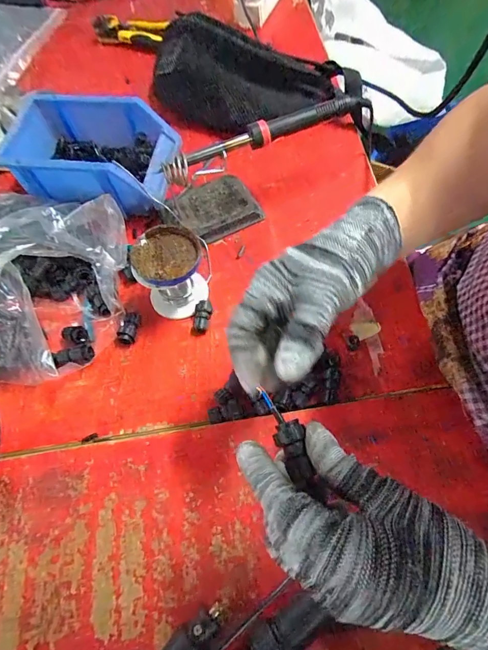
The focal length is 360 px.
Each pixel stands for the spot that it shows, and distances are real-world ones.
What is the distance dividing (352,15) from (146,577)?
142.8 centimetres

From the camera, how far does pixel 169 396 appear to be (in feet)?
1.219

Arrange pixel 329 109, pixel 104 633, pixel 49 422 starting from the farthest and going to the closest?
pixel 329 109 > pixel 49 422 > pixel 104 633

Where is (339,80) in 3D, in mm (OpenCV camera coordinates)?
(136, -342, 533)

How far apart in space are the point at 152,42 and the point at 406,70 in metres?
1.051

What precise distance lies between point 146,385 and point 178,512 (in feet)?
0.426

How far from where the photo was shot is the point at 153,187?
443mm

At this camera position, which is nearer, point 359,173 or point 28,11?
point 359,173

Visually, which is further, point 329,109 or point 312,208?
point 312,208

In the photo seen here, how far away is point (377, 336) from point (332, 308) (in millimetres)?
188

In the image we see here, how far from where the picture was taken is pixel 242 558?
0.943 feet

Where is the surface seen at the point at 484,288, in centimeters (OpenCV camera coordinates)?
(21.2, -3.1, 31.1)

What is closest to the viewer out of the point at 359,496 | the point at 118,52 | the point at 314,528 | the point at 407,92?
the point at 314,528

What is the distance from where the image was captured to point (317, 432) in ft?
0.647

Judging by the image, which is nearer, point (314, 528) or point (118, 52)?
point (314, 528)

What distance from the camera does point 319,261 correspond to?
22.5cm

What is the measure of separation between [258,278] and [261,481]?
12.8cm

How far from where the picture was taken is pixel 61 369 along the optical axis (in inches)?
14.68

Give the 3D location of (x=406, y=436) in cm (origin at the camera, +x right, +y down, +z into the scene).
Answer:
(15.2, 10.5, 32.4)

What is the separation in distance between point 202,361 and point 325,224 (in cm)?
23.1

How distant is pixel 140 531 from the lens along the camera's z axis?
30.5 cm

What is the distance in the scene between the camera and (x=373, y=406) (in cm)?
34.3

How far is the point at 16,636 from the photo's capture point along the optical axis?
279 millimetres
